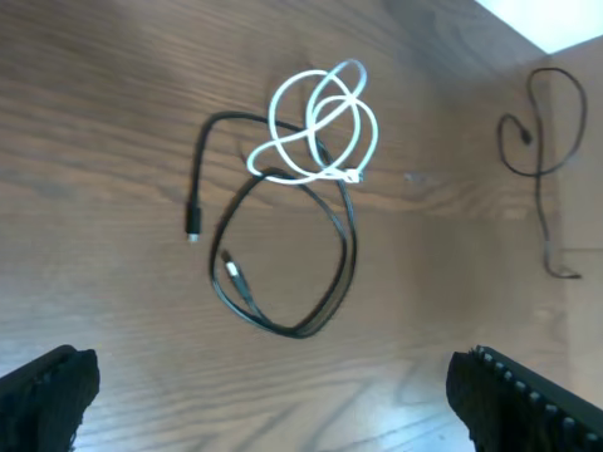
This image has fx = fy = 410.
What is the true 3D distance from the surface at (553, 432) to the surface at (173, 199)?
Around 27.7 cm
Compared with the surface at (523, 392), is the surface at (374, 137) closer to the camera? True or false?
False
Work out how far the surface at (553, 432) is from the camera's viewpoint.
Around 7.0 cm
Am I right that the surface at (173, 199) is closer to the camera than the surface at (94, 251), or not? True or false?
False
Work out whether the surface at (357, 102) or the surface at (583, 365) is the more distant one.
The surface at (583, 365)
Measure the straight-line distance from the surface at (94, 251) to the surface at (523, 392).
Around 25.8 cm
